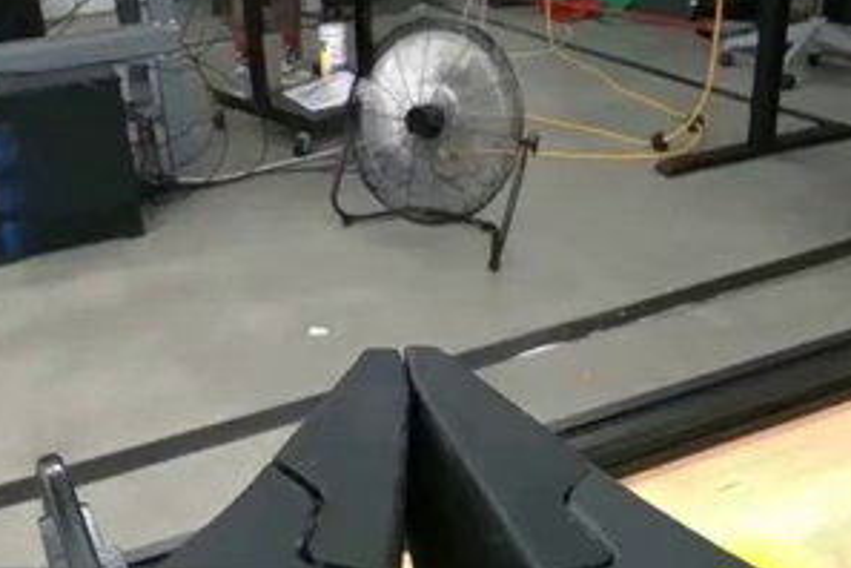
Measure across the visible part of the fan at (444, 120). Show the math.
True span ≈ 51.4 cm
Edge pixels: (414, 221), (473, 26)
Span in the image = √((473 − 414)² + (221 − 26)²) = 204 px
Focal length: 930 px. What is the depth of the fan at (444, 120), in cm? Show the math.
Depth = focal length × true span ÷ span in the image = 930 × 51.4 ÷ 204 = 234.3 cm
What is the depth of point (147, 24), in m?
2.755
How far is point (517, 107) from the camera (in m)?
2.208
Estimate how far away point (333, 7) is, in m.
3.817
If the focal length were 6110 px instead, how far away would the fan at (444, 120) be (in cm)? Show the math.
Depth = focal length × true span ÷ span in the image = 6110 × 51.4 ÷ 204 = 1539.5 cm
